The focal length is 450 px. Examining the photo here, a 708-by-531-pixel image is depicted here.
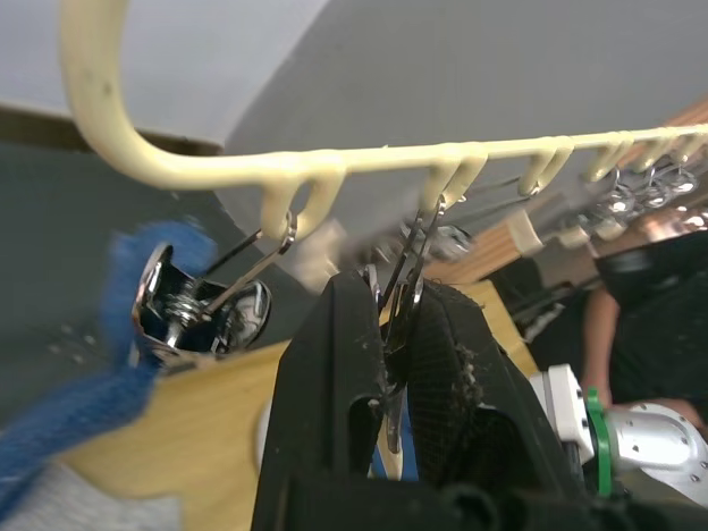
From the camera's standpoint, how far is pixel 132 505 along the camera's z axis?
0.24 metres

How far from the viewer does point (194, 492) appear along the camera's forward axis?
268mm

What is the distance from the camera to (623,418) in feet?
1.07

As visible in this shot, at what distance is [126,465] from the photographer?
25.5cm

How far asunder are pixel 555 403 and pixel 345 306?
30.0cm

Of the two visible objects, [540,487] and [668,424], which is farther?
[668,424]

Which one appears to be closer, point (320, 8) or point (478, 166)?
point (478, 166)

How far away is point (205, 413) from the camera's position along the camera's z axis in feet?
0.98

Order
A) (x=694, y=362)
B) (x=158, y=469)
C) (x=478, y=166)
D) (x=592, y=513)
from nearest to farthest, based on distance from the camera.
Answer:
(x=592, y=513)
(x=478, y=166)
(x=158, y=469)
(x=694, y=362)

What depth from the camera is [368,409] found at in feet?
0.21

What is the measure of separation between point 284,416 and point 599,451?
320 millimetres

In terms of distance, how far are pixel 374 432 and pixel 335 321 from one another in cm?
1.9

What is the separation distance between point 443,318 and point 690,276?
1.07 m

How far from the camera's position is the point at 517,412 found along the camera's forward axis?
0.06 meters

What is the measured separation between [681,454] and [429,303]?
0.33 m

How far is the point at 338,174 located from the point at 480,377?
0.04 metres

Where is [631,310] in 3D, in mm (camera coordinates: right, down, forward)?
(590, 96, 949)

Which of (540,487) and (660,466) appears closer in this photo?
(540,487)

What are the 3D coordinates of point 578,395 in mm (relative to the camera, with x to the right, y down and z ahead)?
(164, 95, 327)

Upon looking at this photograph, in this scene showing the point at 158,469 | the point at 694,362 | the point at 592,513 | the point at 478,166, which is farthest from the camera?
the point at 694,362

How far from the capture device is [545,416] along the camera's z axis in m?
0.07

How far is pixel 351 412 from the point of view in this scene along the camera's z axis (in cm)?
6.1

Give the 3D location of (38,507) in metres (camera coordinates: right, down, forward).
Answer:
(-0.159, 0.122, 0.222)
